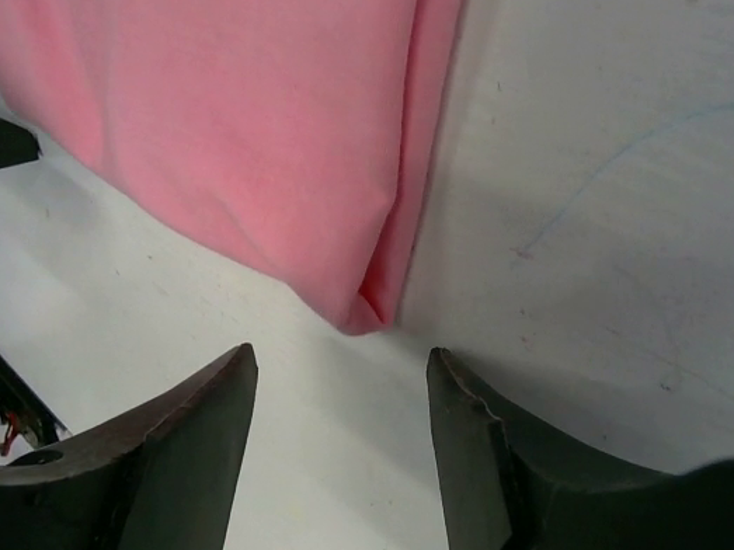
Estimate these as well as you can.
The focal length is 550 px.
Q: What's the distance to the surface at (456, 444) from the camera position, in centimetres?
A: about 11.1 centimetres
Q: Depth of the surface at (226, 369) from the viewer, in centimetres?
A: about 12.4 centimetres
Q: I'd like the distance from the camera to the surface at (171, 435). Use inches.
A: about 3.4 inches
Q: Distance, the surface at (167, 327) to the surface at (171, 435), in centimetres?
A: about 17.0 centimetres
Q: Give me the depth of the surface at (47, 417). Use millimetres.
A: about 444 millimetres
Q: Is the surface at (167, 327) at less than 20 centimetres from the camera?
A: no
